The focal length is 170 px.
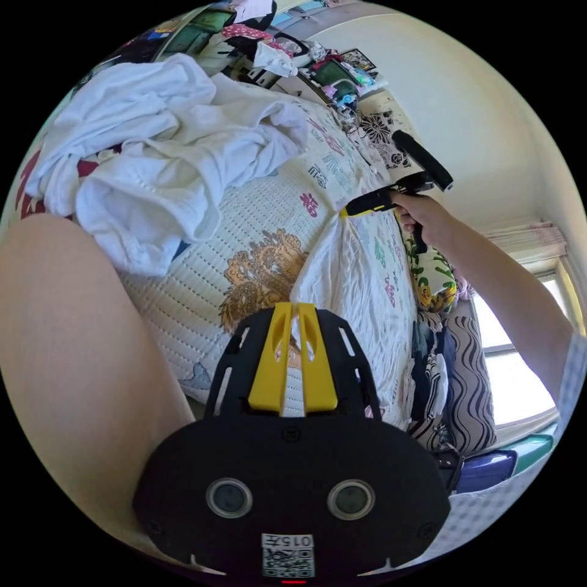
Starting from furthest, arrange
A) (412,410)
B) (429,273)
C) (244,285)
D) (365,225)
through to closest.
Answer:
(429,273) > (412,410) > (365,225) > (244,285)

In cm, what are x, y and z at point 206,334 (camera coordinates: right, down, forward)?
(-11.4, 4.5, 19.5)

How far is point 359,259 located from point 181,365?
55.2cm

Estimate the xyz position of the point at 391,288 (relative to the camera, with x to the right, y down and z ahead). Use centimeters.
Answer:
(48.2, -5.6, 79.2)

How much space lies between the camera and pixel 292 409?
0.270 meters

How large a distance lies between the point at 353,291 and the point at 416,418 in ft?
3.603

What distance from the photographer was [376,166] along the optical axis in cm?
145.9

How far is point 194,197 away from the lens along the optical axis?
5.30 inches

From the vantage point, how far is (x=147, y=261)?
0.431 feet

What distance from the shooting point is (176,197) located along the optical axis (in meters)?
0.118

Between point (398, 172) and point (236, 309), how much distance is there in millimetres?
3000

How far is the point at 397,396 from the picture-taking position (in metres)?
0.713

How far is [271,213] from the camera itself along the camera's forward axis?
294 millimetres

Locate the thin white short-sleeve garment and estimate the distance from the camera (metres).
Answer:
[358,287], 0.499 metres

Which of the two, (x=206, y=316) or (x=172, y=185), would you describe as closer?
(x=172, y=185)

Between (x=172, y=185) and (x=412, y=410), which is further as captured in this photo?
(x=412, y=410)

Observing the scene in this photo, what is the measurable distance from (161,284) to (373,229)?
878mm

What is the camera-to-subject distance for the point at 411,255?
5.515 ft

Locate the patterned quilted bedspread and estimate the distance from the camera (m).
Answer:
(263, 232), 0.272 m
